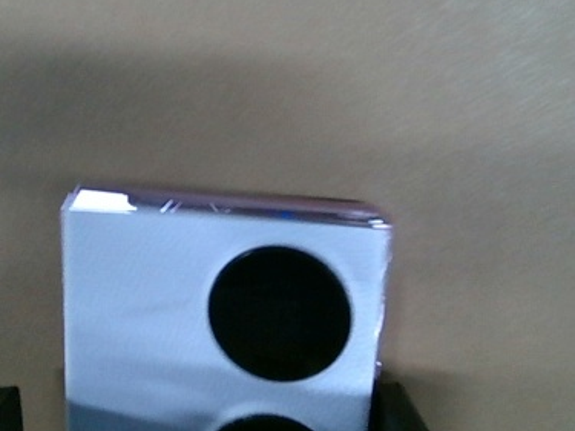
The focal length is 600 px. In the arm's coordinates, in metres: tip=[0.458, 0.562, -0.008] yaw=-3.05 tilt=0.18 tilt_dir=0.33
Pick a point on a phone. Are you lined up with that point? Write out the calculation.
Phone: at (226, 362)
Spot straight below the gripper: (197, 396)
Error right in the picture ≈ 0.013 m
Error up in the picture ≈ 0.022 m
Picture right, in the arm's axes = (cos(yaw), sin(yaw)) = (cos(-3.05), sin(-3.05)) = (-0.996, -0.091)
Picture up, in the arm's axes = (-sin(yaw), cos(yaw)) = (0.091, -0.996)
Move = error right * picture right + error up * picture up = 0.013 * (-0.996, -0.091) + 0.022 * (0.091, -0.996) = (-0.011, -0.023) m
New position = tip + move = (0.458, 0.562) + (-0.011, -0.023) = (0.447, 0.539) m
Distance to move = sqrt((-0.011)^2 + (-0.023)^2) = 0.025 m
Lined up (within 0.02 m)? 0.025 >= 0.02, so no
